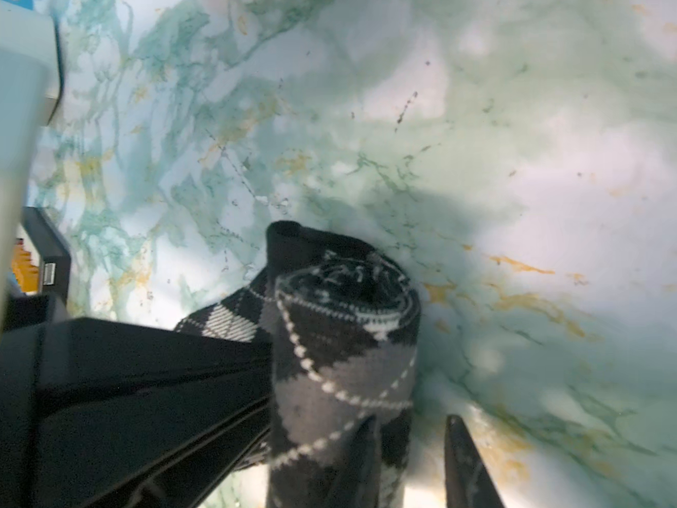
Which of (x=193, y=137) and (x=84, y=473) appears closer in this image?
(x=84, y=473)

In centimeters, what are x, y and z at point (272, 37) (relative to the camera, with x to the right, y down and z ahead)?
(-3.0, -9.9, 17.3)

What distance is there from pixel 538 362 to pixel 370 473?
0.06 meters

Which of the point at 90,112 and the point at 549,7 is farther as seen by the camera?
the point at 90,112

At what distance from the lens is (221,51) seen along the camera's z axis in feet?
0.67

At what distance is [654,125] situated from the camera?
0.230ft

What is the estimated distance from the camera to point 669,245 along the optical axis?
6.9 cm

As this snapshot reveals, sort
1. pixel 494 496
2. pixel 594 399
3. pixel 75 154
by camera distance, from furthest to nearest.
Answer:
1. pixel 75 154
2. pixel 594 399
3. pixel 494 496

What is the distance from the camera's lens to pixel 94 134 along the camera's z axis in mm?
347

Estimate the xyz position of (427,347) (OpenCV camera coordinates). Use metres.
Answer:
(0.032, 0.031, 0.118)

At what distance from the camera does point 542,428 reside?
92mm

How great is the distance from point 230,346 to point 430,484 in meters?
0.08

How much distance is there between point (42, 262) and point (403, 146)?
40.0cm

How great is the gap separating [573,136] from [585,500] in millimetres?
94

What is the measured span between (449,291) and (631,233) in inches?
2.13

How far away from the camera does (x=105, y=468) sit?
0.295 feet

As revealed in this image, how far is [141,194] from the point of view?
0.923 ft

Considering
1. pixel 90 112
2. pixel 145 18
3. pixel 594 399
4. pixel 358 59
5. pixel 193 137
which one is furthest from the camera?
pixel 90 112

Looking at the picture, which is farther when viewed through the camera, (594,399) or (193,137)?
(193,137)

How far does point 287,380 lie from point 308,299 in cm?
1.9

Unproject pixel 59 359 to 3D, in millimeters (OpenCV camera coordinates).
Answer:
(-67, 24, 102)

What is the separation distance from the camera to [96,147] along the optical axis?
0.34 metres

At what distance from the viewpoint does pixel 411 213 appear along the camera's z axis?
0.396 feet
